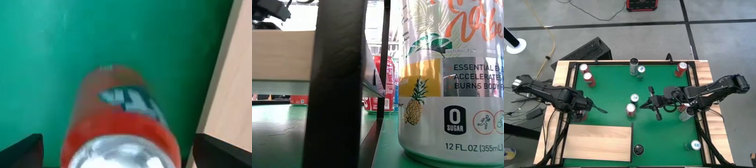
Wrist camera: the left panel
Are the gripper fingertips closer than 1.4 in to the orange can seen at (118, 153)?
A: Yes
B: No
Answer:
A
